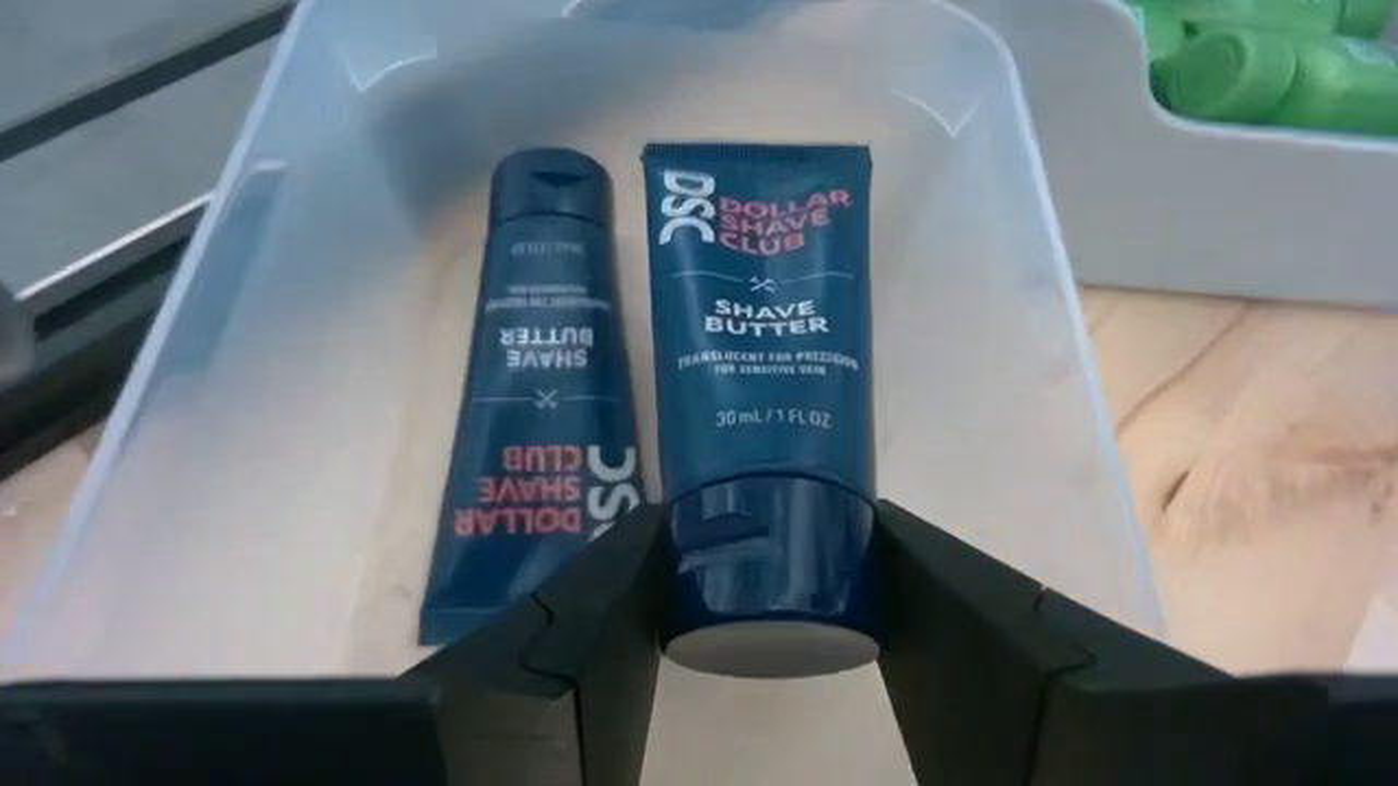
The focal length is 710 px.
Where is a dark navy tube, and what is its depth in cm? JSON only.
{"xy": [761, 348], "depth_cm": 9.9}
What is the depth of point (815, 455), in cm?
9.1
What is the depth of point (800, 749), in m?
0.132
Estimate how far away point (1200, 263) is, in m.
0.176
